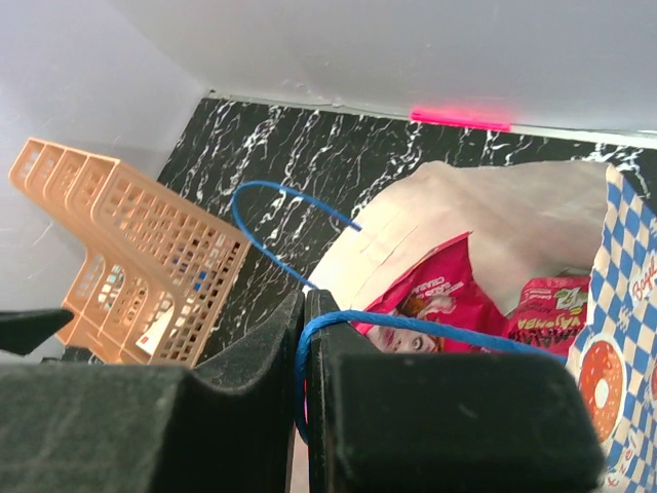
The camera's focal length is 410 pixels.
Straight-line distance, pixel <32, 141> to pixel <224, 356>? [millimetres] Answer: 803 mm
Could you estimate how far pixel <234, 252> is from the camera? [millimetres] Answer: 710 mm
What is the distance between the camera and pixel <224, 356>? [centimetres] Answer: 8.4 cm
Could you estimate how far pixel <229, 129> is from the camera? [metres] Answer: 0.883 m
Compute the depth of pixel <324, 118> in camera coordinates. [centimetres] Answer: 74.8 cm
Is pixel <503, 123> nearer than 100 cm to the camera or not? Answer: yes
